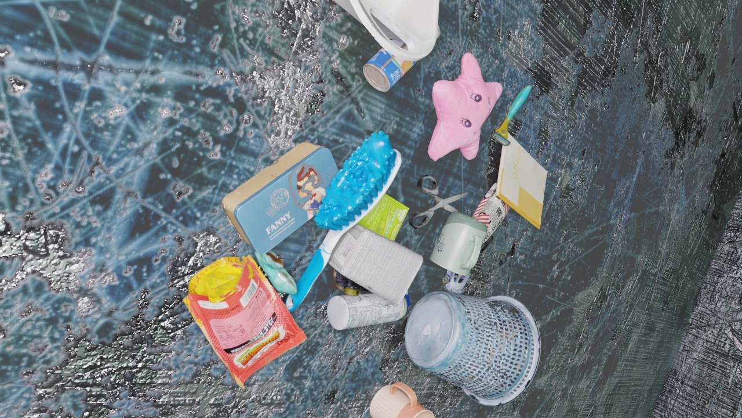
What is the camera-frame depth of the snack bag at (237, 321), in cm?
78.4
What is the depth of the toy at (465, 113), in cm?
94.5
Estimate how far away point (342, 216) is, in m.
0.760
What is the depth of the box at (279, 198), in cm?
76.2
